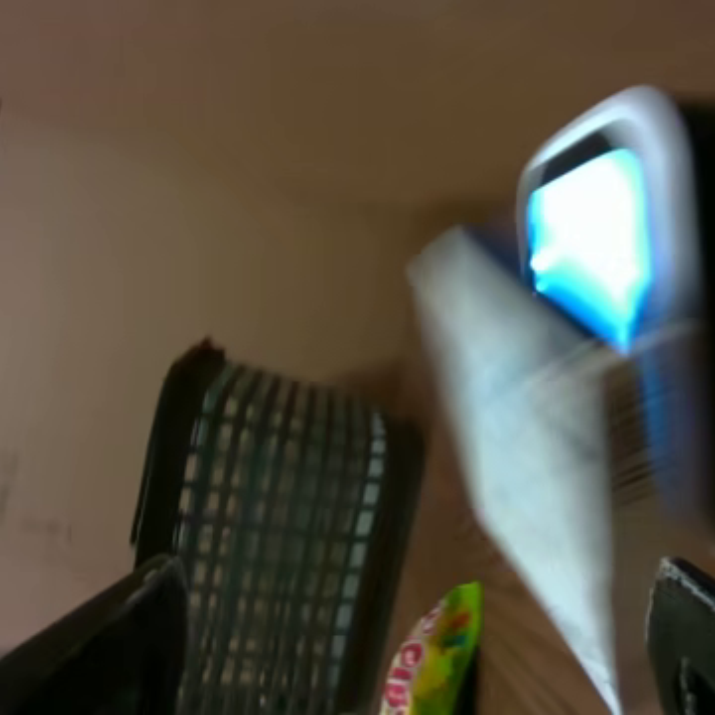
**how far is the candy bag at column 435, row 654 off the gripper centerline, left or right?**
Right 1.2 cm

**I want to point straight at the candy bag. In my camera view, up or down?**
Down

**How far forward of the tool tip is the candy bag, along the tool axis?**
Roughly 22.6 cm

